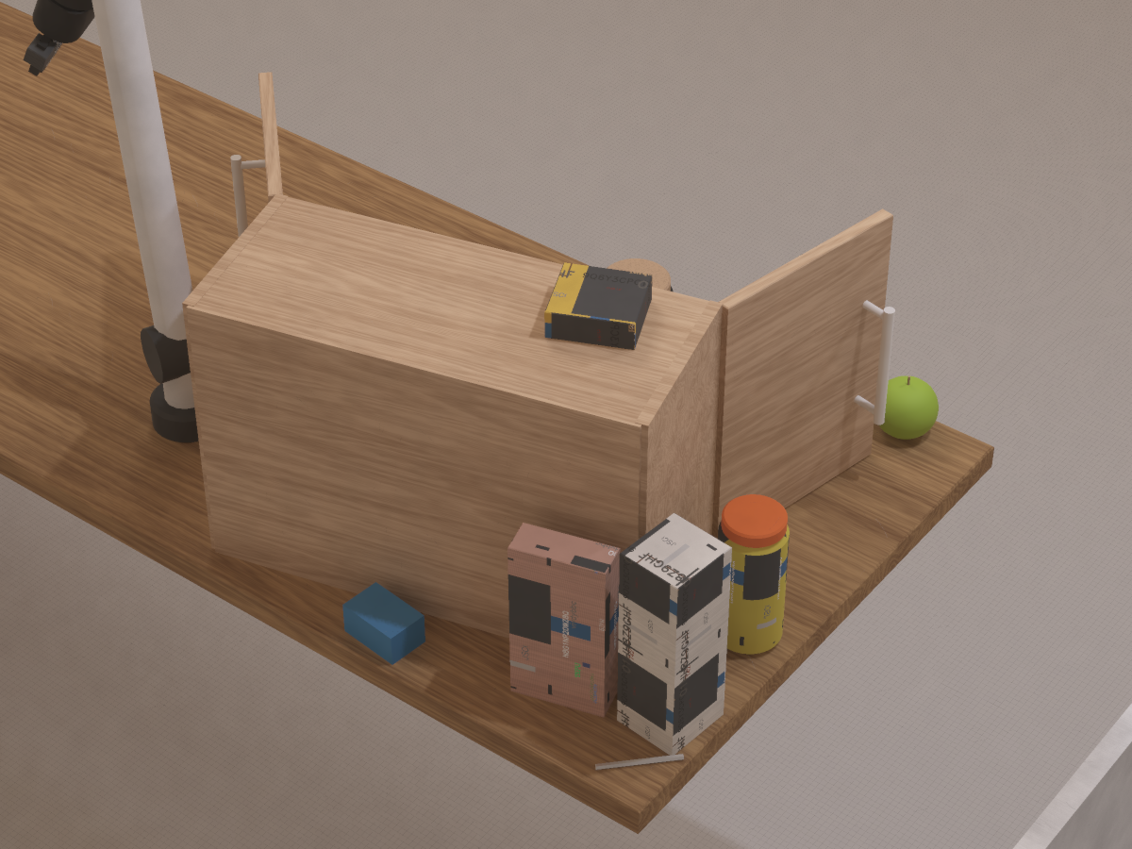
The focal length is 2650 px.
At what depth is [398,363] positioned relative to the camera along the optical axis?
2311 millimetres

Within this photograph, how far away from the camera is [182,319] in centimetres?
261.5

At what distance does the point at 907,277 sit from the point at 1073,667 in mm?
892

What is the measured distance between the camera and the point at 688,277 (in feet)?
14.059

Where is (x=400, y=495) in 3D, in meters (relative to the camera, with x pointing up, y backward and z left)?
(-0.065, -2.414, 0.151)

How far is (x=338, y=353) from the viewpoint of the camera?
2.333m

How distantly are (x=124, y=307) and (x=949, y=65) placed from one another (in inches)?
90.28

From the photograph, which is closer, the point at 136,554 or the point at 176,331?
the point at 176,331

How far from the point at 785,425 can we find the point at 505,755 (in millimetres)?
422

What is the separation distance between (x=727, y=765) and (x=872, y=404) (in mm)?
1006

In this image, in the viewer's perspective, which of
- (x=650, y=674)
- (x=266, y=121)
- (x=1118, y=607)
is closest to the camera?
(x=650, y=674)

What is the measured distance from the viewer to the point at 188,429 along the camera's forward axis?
8.772 feet

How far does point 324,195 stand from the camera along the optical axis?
3021 mm

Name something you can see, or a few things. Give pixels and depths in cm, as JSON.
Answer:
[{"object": "box", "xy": [598, 306], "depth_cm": 232.5}]

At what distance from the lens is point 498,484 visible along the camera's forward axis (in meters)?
2.354

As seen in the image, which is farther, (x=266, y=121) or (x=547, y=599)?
(x=266, y=121)

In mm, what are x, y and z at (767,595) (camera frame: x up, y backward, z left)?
(-155, -2405, -183)

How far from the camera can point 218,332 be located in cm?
237.7
